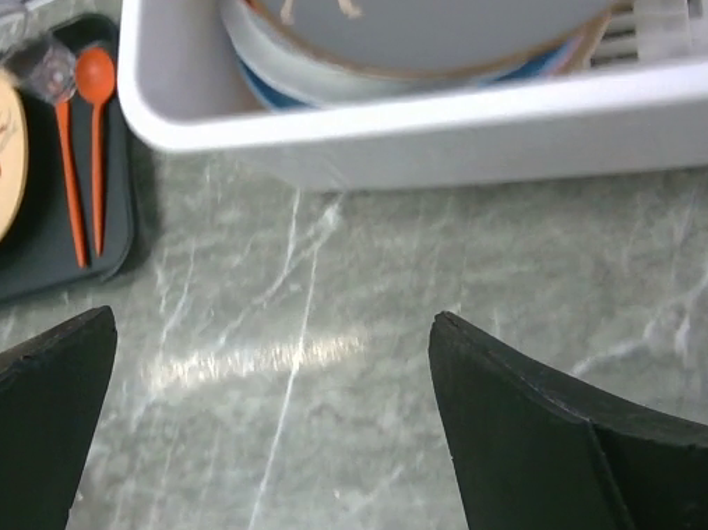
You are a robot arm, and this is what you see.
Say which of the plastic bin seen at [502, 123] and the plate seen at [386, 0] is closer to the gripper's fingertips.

plastic bin

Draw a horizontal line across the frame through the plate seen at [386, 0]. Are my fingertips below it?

yes

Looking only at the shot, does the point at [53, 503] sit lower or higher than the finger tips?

lower

